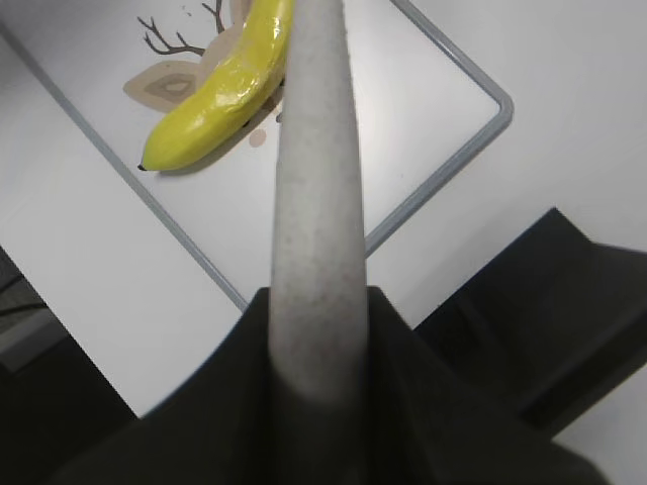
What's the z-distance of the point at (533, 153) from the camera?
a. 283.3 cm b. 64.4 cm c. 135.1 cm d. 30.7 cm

d

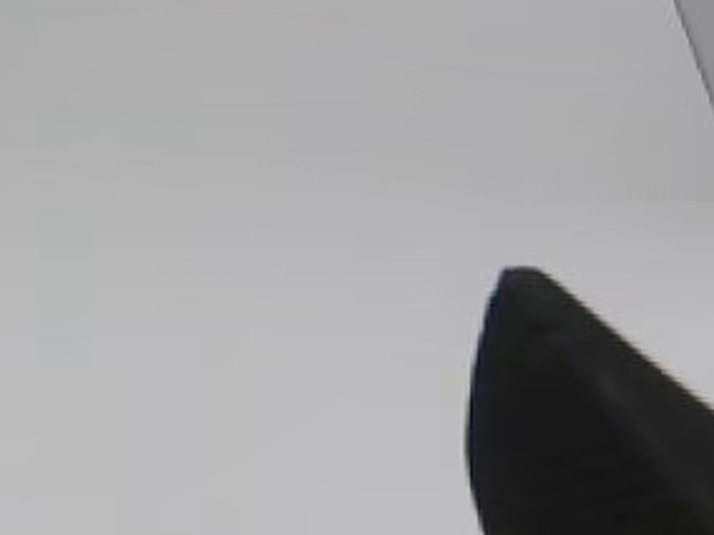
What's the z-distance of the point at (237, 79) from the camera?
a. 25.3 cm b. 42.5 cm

b

